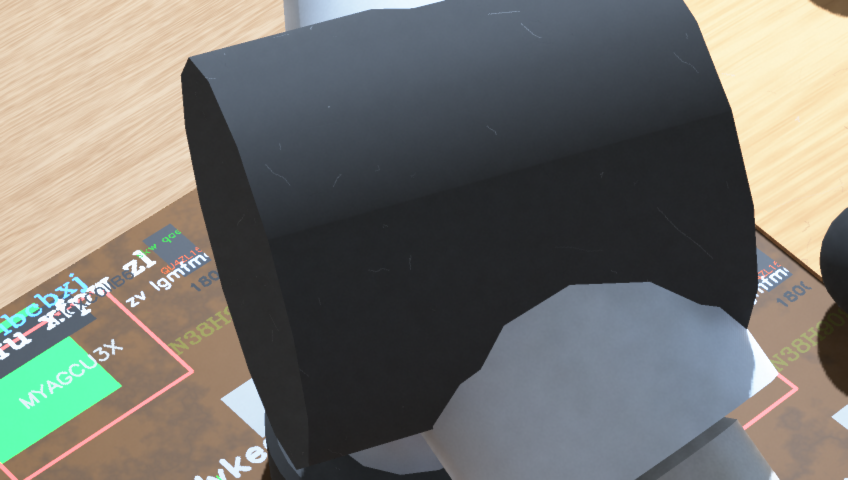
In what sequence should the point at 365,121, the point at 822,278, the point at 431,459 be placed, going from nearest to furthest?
the point at 365,121 → the point at 431,459 → the point at 822,278

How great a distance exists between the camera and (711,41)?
50.77 inches

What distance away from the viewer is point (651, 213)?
54.1cm

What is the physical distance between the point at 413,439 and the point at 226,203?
0.498m

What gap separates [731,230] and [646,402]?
0.134ft

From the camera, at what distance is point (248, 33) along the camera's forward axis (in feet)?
7.717

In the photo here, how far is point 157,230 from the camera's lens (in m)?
1.220

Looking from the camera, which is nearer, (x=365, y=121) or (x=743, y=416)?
(x=365, y=121)

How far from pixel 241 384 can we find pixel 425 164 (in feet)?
2.072

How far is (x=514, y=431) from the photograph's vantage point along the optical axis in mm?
545

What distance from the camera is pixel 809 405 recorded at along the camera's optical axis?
3.714ft

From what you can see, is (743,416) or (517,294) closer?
(517,294)

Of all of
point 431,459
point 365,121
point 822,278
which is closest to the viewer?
point 365,121

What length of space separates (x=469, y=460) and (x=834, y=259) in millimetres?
601

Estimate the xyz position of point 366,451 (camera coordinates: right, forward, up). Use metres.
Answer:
(-0.023, 1.067, -0.086)

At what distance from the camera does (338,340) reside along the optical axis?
20.85 inches

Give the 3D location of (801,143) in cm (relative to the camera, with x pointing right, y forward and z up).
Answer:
(17.8, 123.8, 4.6)

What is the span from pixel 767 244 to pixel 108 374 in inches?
11.99

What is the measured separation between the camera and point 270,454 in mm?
1086

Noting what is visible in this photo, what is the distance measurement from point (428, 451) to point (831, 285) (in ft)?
0.663

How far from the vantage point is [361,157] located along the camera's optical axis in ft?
1.742

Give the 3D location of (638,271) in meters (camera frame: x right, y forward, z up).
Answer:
(0.045, 0.545, -0.007)

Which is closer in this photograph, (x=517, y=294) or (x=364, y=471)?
(x=517, y=294)
